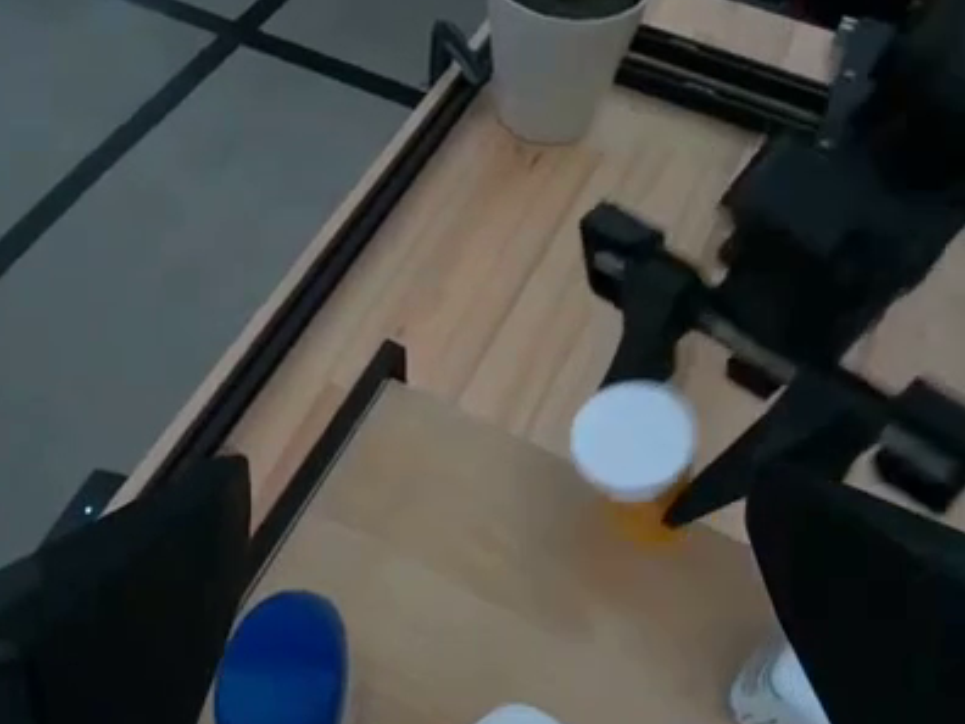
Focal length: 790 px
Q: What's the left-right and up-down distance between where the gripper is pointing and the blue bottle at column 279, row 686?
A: 6.1 cm left, then 12.1 cm down.
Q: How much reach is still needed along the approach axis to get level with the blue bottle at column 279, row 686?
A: 9.7 cm.
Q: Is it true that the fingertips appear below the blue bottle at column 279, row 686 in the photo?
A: No.
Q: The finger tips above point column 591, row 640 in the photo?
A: Yes.
